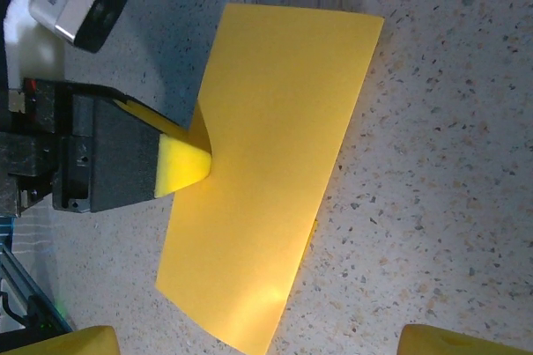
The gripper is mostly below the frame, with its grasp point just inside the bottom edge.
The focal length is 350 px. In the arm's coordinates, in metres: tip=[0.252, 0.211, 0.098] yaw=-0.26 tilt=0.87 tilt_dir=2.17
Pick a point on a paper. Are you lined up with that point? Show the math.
Paper: pixel (287, 68)
Spot straight below the gripper: (387, 297)
Gap right in the picture ≈ -0.047 m
Gap up in the picture ≈ 0.123 m
Picture right, in the arm's axes = (cos(yaw), sin(yaw)) = (cos(-0.26), sin(-0.26)) = (0.966, -0.257)
Picture up, in the arm's axes = (-sin(yaw), cos(yaw)) = (0.257, 0.966)
Move = gap right × picture right + gap up × picture up = -0.047 × (0.966, -0.257) + 0.123 × (0.257, 0.966) = (-0.014, 0.131) m
Goal = tip + move = (0.252, 0.211) + (-0.014, 0.131) = (0.238, 0.342) m
Distance to move = √((-0.014)² + 0.131²) = 0.132 m
Lined up (within 0.02 m)? 0.132 ≥ 0.02, so no
